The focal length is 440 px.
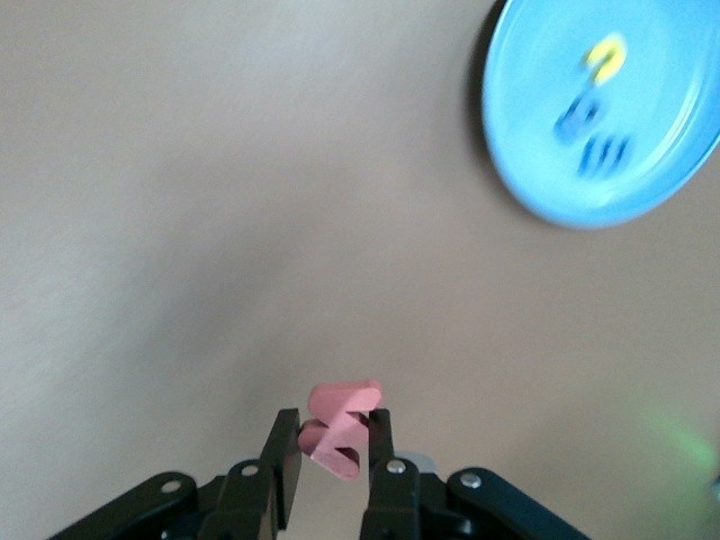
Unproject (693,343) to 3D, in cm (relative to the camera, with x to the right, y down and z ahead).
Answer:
(32.6, 7.1, 42.4)

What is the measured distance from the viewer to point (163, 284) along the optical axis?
0.303m

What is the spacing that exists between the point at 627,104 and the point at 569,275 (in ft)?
0.449

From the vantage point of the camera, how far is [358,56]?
0.275 meters

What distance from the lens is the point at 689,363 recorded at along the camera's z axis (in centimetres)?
43.4

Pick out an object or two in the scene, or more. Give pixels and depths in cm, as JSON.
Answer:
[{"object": "blue plate", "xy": [529, 169], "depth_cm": 31.5}, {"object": "pink letter", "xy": [341, 425], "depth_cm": 14.7}]

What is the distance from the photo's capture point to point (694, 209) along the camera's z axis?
0.367 metres

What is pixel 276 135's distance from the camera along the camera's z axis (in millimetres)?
282

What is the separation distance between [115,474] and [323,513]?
0.608 feet

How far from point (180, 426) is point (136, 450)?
4.1 centimetres

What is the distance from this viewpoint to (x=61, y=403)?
320 mm

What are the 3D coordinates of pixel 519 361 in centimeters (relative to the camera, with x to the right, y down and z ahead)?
(14.1, 8.1, 39.0)

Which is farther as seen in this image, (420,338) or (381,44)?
(420,338)

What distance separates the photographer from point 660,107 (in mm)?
321

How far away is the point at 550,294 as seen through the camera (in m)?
0.370

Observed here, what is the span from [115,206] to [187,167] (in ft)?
0.174

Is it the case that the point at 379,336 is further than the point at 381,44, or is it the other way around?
the point at 379,336

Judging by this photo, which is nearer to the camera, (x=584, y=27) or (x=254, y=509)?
(x=254, y=509)
